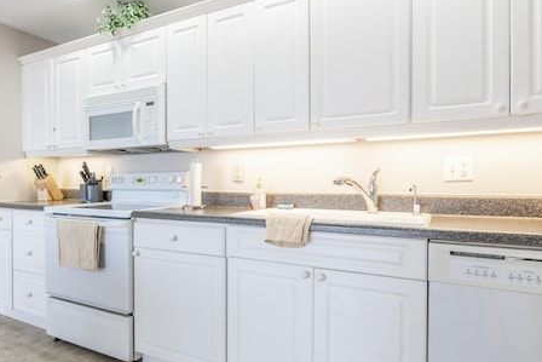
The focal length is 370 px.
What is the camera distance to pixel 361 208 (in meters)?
2.20

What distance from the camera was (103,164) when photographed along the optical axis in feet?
10.4

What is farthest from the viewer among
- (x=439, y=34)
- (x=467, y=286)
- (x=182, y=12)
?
(x=182, y=12)

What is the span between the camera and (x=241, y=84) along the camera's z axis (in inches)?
86.3

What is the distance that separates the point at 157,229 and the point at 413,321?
52.7 inches

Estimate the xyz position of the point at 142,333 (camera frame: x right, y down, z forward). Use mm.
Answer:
(-759, 895, 2058)

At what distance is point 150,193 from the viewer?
267 cm

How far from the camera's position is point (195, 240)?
1.93 meters

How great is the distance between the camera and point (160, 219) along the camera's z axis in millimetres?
2028

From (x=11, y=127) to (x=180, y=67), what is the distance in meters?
1.84

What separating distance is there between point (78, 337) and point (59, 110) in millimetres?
1815

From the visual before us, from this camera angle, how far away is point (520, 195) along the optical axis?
1920mm

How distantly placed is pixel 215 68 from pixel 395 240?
4.73 feet

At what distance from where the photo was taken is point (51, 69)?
2952 millimetres

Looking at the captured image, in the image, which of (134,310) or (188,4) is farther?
(188,4)

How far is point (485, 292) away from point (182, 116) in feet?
6.05

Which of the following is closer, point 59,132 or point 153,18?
point 153,18

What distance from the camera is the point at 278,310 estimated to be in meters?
1.73

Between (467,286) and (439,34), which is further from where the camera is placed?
(439,34)

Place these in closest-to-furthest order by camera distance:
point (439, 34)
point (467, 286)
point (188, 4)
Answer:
point (467, 286), point (439, 34), point (188, 4)

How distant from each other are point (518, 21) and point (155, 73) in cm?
196

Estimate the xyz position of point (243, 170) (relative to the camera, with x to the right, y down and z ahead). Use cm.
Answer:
(-20, -7, 255)

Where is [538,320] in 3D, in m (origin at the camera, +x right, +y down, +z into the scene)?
(0.90, 0.48, 1.35)
